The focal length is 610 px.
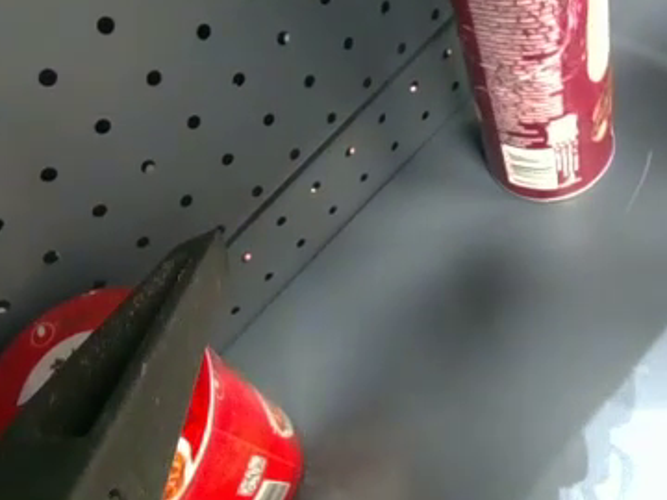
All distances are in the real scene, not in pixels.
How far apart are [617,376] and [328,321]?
142 millimetres

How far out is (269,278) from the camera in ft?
1.10

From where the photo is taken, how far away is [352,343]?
302 mm

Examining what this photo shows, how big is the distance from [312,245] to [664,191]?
184 millimetres

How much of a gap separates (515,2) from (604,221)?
0.12 meters

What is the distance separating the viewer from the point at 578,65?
0.24m

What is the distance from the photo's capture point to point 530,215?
29.5 centimetres

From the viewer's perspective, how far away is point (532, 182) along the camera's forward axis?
0.955ft

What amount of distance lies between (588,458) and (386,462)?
9.0 cm

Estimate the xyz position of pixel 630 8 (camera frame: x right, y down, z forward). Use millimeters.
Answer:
(165, -135, 325)

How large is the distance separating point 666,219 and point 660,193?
0.01 meters

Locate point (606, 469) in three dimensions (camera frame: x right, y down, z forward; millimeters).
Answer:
(114, 92, 235)

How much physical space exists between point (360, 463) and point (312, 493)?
27mm

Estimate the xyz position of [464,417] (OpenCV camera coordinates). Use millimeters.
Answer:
(59, 76, 266)

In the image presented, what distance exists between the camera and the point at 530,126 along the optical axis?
0.27 meters

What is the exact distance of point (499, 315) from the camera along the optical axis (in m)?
0.28

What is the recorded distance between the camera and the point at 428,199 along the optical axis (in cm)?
31.9

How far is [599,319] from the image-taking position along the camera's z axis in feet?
0.86
